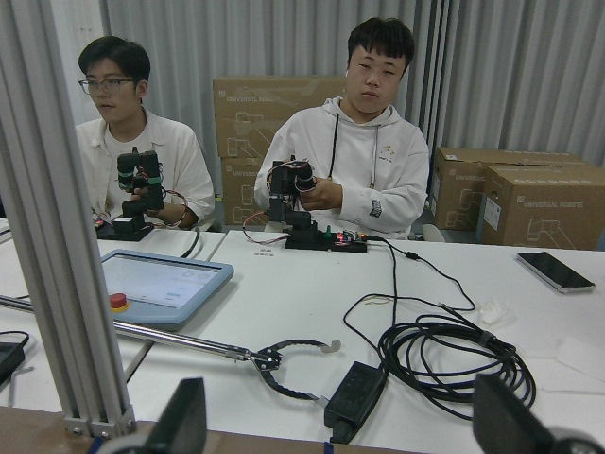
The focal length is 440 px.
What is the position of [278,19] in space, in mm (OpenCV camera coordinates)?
(-175, -1390, 2943)

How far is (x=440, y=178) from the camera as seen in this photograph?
2.909 metres

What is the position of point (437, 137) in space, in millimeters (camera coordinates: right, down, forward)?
(948, -639, 3144)

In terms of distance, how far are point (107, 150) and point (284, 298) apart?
2.617 ft

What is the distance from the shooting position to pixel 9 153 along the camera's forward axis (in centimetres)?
34.4

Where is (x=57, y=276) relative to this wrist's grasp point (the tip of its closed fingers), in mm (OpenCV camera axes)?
(-226, -15, 221)

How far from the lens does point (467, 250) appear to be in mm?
1049

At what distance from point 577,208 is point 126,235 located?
7.712 ft

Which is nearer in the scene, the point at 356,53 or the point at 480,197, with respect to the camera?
the point at 356,53

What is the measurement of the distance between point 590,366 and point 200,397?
2.428 feet

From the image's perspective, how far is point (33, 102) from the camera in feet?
1.073

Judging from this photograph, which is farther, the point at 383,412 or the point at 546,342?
the point at 546,342

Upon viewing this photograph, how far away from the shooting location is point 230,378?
650 mm

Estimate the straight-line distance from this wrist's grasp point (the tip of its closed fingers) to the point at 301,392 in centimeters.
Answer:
48.3

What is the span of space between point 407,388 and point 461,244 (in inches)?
20.97

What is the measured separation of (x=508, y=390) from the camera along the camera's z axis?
13.1 centimetres

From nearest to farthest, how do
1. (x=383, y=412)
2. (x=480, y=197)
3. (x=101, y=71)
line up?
(x=383, y=412) < (x=101, y=71) < (x=480, y=197)

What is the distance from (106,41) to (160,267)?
0.675 m

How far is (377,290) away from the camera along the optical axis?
2.892 ft

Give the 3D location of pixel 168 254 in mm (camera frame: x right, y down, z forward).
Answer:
(-309, 64, 1003)

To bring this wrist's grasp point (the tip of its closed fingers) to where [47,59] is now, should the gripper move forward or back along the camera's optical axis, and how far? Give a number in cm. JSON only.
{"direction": "forward", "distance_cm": 15.9}

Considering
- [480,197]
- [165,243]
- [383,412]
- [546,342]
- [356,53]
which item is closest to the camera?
[383,412]

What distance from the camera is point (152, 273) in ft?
2.868

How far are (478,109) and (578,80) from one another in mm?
651

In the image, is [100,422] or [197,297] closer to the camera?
[100,422]

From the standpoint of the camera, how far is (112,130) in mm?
1304

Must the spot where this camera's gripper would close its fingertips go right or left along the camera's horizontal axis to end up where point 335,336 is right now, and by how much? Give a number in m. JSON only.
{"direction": "right", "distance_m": 0.040}
